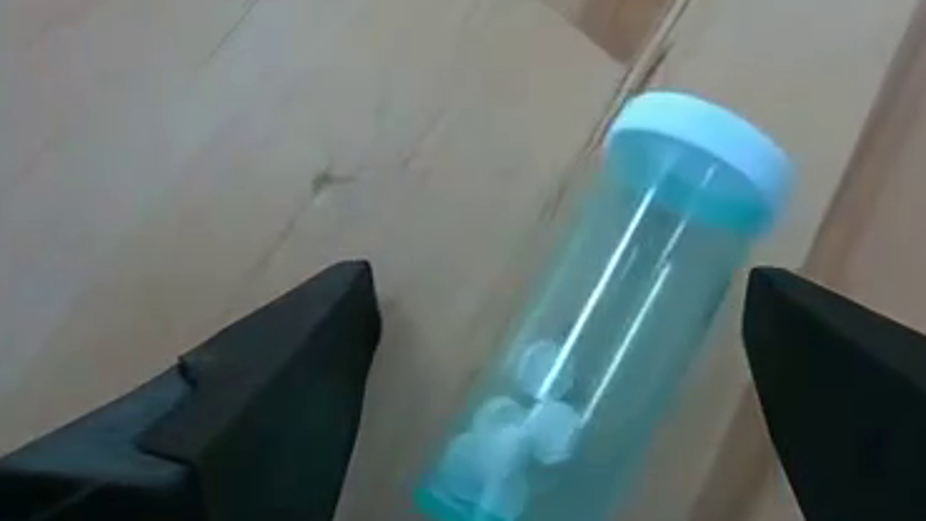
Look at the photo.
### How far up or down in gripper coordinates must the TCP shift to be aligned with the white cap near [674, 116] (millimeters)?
23 mm up

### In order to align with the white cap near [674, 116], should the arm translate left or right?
Right

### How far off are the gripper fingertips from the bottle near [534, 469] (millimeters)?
22 mm

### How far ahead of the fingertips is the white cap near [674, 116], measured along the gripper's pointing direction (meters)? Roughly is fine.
0.01 m

